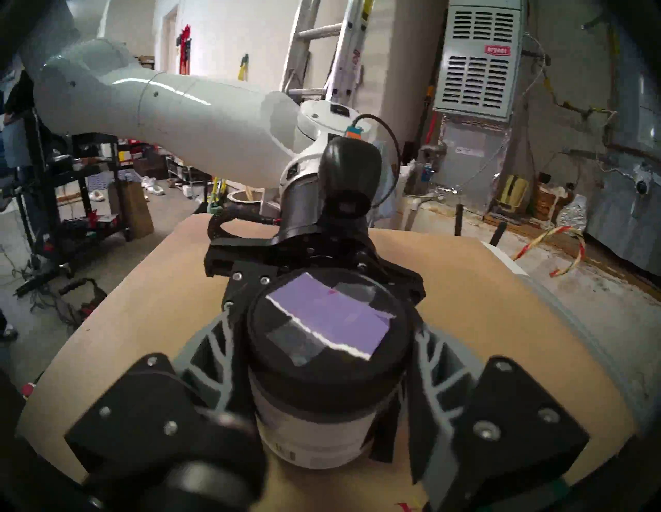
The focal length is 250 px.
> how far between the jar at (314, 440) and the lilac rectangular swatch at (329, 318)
Somewhere around 50 millimeters.
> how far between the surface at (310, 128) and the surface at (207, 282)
Somewhere around 176 millimeters.
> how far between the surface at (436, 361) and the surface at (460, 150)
Somewhere around 1458 millimeters.
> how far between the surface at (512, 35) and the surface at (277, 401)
Somewhere around 1429 millimeters.
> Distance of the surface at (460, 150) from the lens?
Looks like 1249 millimeters.
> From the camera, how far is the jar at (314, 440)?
92 millimeters.
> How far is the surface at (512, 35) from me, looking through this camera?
Its depth is about 790 millimeters.
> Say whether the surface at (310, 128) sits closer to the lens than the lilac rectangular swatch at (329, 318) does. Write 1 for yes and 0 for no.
0
